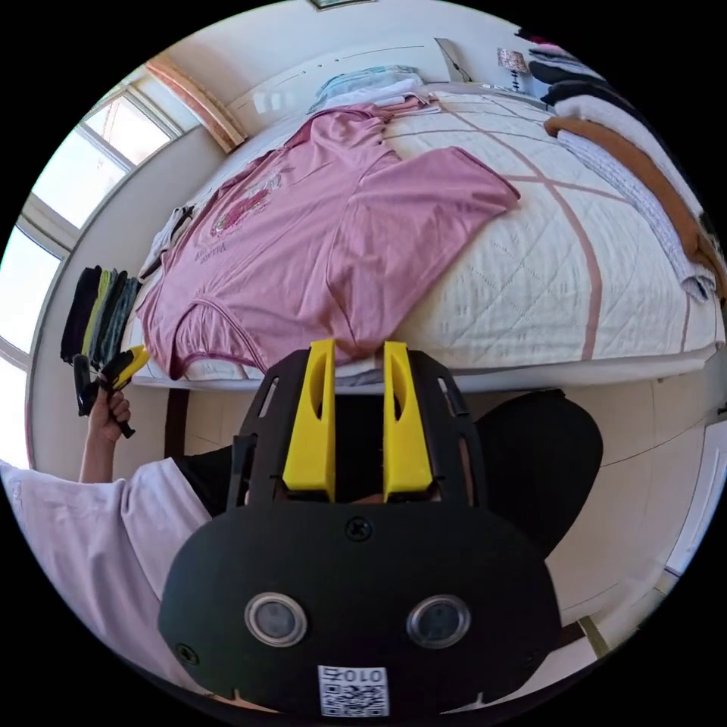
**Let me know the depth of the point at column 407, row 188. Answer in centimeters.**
20

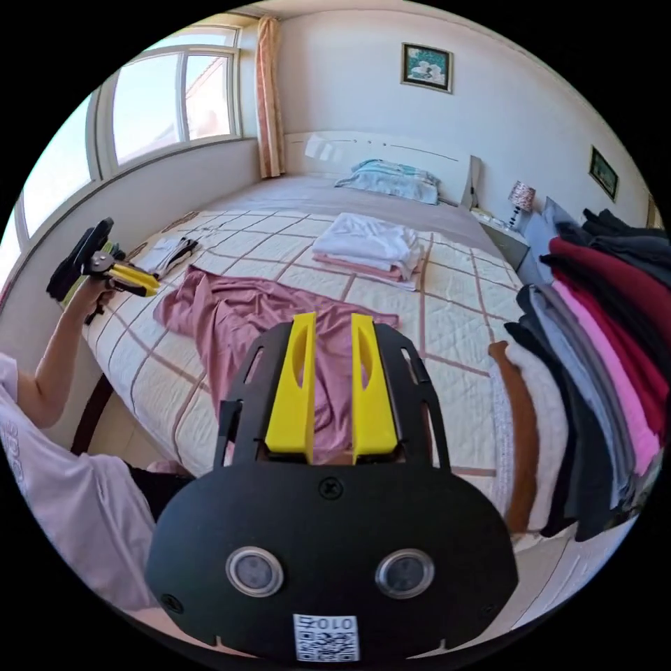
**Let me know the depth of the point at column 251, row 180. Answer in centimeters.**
179

